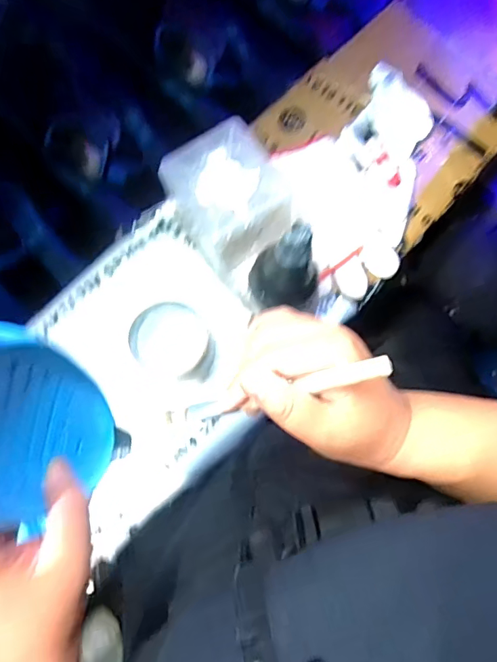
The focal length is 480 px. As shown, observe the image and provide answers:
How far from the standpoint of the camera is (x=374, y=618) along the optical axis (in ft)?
0.706

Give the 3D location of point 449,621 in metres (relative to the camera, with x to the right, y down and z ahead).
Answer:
(0.085, 0.123, 0.203)

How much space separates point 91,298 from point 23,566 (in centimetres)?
34.3

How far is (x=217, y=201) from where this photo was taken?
45.9 centimetres

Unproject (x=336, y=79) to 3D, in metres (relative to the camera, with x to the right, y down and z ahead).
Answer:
(0.111, -0.317, 0.608)

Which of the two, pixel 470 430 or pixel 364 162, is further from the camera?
pixel 364 162

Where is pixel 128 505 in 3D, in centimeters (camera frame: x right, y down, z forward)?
(-12.5, 18.1, 50.0)

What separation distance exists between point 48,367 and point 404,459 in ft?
0.712

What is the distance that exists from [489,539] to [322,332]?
13.5 centimetres

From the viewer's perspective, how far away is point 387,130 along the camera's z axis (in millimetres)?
578

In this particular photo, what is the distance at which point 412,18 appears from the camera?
0.650 metres

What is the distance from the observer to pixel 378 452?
0.285 m

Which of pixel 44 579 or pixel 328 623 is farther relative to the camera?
pixel 44 579

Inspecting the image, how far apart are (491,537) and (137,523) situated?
0.366 m

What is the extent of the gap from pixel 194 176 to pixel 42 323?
0.784 feet

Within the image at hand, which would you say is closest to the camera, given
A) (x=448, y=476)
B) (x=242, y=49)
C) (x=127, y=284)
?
(x=448, y=476)

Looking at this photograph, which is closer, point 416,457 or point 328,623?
point 328,623

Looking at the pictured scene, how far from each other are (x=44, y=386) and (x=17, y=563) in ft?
0.296

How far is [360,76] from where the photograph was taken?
0.613 metres

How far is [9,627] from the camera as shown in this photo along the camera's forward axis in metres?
0.244

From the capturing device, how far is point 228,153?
47.1 cm

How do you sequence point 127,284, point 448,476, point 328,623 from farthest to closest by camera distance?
point 127,284 > point 448,476 > point 328,623

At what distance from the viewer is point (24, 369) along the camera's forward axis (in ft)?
0.808
